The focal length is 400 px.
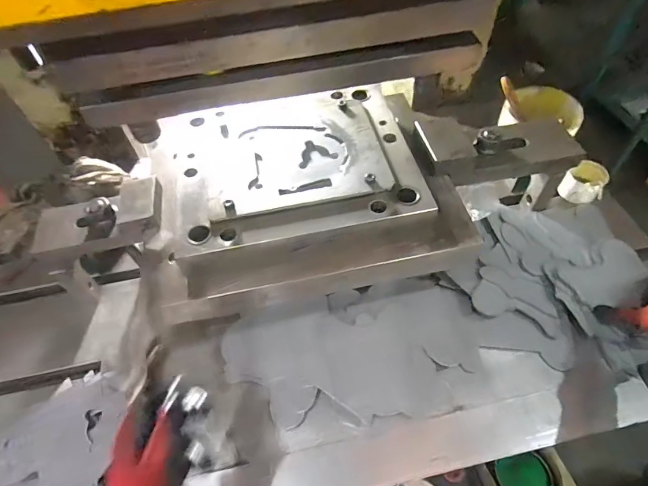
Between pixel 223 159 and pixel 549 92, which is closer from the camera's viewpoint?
pixel 223 159

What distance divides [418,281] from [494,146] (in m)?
0.236

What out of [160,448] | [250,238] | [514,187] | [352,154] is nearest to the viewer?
[160,448]

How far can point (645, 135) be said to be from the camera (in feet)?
6.390

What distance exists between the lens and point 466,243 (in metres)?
0.521

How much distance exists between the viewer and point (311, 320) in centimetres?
59.3

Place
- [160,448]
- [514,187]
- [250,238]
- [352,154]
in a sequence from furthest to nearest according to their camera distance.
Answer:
[514,187] → [352,154] → [250,238] → [160,448]

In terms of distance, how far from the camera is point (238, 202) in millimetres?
503

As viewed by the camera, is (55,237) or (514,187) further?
(514,187)

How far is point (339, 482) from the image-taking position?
0.508 metres

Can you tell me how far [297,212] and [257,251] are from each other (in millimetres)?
70

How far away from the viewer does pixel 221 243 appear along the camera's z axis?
1.554ft

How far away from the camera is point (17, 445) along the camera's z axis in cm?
52.3

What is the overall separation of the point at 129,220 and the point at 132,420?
0.301 meters

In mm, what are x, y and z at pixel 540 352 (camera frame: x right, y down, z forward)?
(308, 157, 569)

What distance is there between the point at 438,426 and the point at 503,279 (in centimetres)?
24.2

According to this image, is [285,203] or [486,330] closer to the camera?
[285,203]

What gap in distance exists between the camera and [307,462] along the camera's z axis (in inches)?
20.21

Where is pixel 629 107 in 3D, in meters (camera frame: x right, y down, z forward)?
(1.590, -0.707, 2.079)

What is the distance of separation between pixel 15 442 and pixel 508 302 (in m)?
0.707

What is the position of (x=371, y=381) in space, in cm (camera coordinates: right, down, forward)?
(6.5, 19.1, 55.1)

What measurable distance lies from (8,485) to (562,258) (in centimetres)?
83.8

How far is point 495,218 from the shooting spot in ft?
2.263
